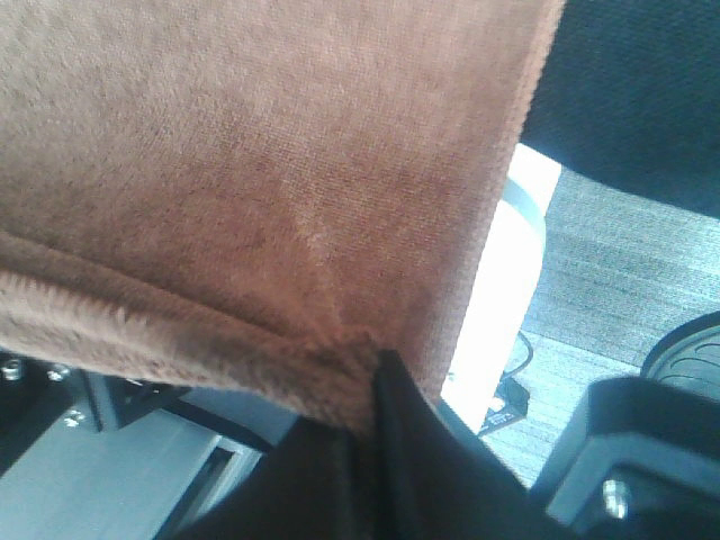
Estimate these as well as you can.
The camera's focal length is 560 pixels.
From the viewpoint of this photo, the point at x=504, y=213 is 38.9 centimetres away.
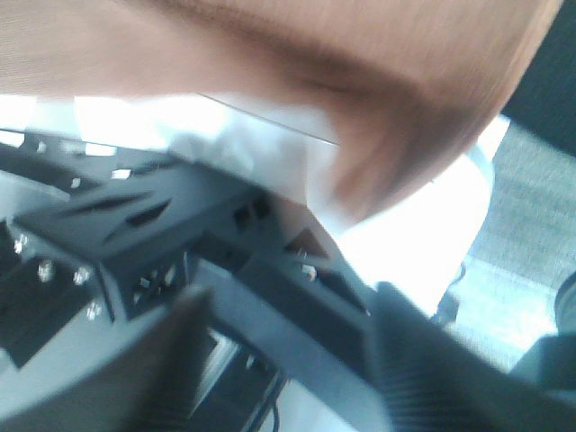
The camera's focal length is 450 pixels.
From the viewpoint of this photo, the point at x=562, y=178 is 91.3 centimetres away.
